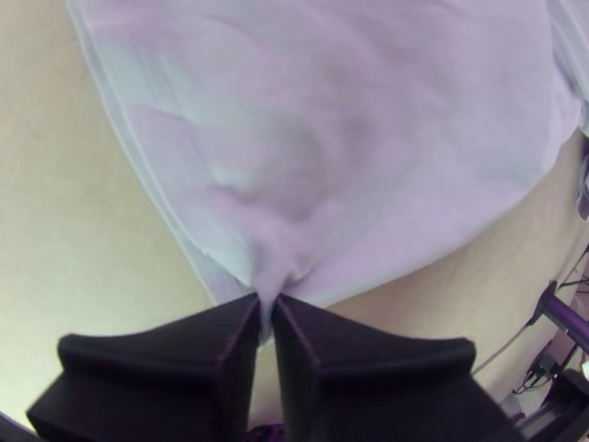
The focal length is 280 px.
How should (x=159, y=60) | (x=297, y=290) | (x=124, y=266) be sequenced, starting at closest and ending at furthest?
(x=159, y=60), (x=124, y=266), (x=297, y=290)

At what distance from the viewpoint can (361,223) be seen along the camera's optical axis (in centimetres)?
12.0

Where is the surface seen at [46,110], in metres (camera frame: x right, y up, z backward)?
(-0.091, 0.043, -0.068)

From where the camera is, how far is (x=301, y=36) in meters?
0.086

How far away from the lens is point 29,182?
0.075m

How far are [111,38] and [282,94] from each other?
66 millimetres

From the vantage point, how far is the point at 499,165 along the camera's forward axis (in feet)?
0.430

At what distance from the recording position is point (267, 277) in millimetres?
111

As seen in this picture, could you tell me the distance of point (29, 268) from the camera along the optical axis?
8.5cm

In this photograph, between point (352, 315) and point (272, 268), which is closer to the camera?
point (272, 268)

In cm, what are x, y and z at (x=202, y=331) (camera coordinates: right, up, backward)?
(-2.1, -2.6, -5.9)

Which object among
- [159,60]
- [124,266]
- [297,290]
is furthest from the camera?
[297,290]

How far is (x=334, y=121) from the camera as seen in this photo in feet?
0.333

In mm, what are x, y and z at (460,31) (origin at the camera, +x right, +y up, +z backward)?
(86, 94, -99)

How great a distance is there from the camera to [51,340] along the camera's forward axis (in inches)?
3.91

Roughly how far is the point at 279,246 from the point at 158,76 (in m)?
0.078

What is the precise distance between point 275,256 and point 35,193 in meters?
0.104

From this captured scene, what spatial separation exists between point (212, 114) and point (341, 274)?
0.086m

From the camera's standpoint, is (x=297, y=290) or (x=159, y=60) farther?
(x=297, y=290)

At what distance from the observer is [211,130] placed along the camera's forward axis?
91 millimetres

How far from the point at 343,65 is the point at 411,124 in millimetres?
41

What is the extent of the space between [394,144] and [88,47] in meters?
0.127
